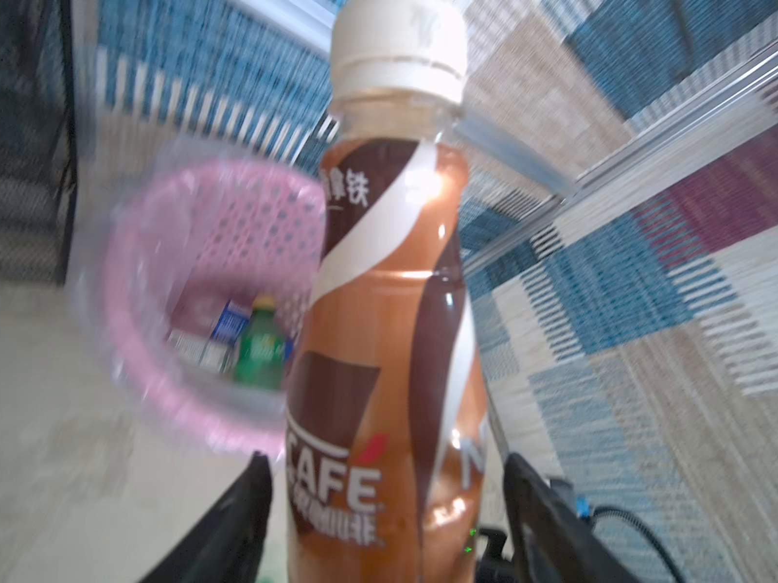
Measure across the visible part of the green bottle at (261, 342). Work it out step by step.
Actual size ≈ 5.9 cm
Opposite edges: (240, 338), (286, 347)
Size in the image = √((286 - 240)² + (347 - 338)²) = 47 px
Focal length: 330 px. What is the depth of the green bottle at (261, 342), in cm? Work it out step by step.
Depth = focal length · actual size / size in the image = 330 · 5.9 / 47 = 41.4 cm
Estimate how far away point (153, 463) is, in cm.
38.2
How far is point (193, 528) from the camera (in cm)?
6.7
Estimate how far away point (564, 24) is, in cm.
37.7
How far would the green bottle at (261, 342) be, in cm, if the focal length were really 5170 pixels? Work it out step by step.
Depth = focal length · actual size / size in the image = 5170 · 5.9 / 47 = 649.0 cm
